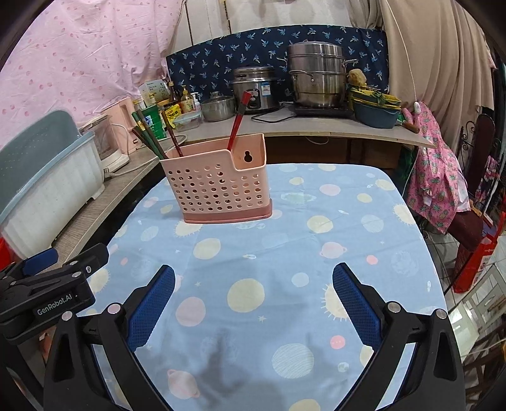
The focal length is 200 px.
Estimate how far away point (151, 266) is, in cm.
31.7
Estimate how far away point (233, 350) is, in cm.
19.7
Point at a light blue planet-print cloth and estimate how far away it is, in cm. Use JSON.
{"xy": [253, 328], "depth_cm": 21.8}
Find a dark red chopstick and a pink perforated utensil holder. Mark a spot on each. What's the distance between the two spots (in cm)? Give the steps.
Dark red chopstick: at (246, 96), depth ≈ 26.6 cm
Pink perforated utensil holder: at (217, 184), depth ≈ 33.2 cm
Difference in the image plane ≈ 14.3 cm
Depth difference = 33.2 - 26.6 = 6.6 cm
Total distance = √(difference in the image plane² + depth difference²) = √(14.3² + 6.6²) = 15.7 cm
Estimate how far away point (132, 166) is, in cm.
57.4
